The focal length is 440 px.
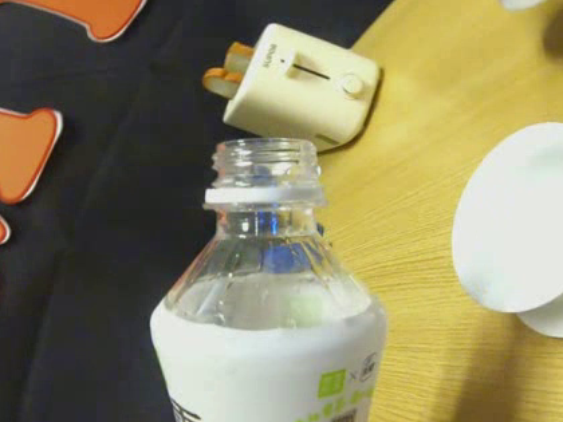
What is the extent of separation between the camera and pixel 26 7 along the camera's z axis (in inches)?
23.13

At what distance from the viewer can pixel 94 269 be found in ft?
1.803

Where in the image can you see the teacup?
[535,219]

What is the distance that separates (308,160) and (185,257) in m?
0.523

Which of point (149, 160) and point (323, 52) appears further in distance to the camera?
point (149, 160)

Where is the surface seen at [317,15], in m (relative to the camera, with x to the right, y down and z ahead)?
(0.064, -0.393, 0.684)

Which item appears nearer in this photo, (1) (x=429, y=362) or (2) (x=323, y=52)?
(1) (x=429, y=362)

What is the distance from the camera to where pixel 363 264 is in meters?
0.426

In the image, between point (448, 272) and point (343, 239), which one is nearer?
point (448, 272)

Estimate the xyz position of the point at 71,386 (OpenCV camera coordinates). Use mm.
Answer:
(-292, 271, 497)

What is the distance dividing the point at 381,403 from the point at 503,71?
0.328 meters

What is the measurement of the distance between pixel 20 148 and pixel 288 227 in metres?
0.586

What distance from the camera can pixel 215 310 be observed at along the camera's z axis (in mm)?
93

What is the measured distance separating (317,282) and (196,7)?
780 mm

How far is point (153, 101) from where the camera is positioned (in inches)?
25.14

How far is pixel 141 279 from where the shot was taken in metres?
0.573

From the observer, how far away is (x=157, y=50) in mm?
663

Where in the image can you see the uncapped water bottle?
(270,403)

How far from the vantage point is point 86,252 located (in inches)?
21.64
